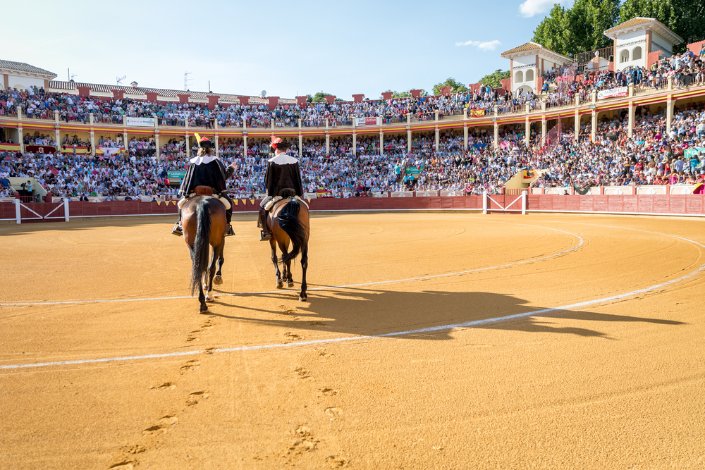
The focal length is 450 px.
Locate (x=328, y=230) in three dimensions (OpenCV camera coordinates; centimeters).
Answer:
(-94, -16, 1730)

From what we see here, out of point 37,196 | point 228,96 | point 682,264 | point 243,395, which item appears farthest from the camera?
point 228,96

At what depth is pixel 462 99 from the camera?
4131cm

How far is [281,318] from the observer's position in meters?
5.12

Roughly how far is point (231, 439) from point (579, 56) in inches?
2018

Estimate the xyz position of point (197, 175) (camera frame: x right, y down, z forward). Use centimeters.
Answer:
(-223, -85, 648)

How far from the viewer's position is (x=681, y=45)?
4206 cm

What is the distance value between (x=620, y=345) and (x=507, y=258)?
5192 mm

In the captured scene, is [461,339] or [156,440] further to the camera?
[461,339]

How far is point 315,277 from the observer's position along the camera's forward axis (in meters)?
7.68

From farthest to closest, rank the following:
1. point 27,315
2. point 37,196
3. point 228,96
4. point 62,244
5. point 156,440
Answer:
1. point 228,96
2. point 37,196
3. point 62,244
4. point 27,315
5. point 156,440

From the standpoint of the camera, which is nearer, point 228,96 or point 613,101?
point 613,101

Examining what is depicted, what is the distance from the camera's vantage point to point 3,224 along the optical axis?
2411 cm

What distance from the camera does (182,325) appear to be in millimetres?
4848

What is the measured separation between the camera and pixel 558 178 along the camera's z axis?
29.1 metres

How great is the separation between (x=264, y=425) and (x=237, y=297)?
147 inches

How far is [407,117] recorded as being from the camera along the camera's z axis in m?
41.7

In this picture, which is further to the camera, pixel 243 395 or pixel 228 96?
pixel 228 96

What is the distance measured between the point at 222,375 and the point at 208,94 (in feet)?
207

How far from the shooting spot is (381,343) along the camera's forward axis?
4125 mm

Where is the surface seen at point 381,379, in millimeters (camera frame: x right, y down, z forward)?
(212, 1071, 3332)

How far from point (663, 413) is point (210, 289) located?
5.12m

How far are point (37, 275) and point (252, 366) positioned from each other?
6.67 meters
